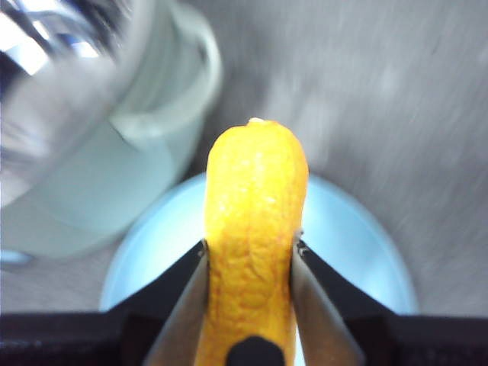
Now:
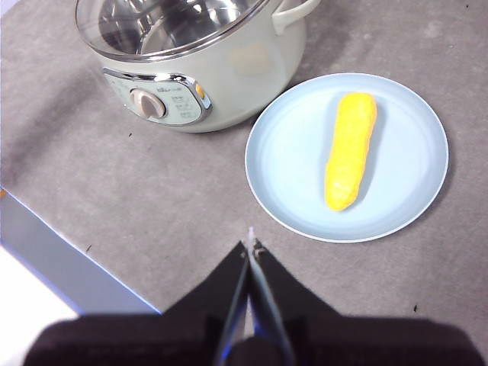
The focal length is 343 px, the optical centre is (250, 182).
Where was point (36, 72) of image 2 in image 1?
out of view
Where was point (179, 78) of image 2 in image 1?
out of view
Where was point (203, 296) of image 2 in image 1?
on the gripper
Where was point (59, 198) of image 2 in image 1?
out of view
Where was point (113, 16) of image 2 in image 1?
out of view
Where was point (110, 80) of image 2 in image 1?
out of view
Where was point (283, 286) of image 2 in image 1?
on the gripper
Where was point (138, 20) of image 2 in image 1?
out of view
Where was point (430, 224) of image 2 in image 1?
out of view
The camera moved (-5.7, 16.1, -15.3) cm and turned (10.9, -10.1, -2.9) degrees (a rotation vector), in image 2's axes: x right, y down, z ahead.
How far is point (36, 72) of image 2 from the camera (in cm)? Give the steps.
Match in image 1: out of view, so can't triangulate
Depth: about 57.9 cm
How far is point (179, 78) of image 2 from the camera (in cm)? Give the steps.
Match in image 1: out of view, so can't triangulate
Depth: about 33.4 cm
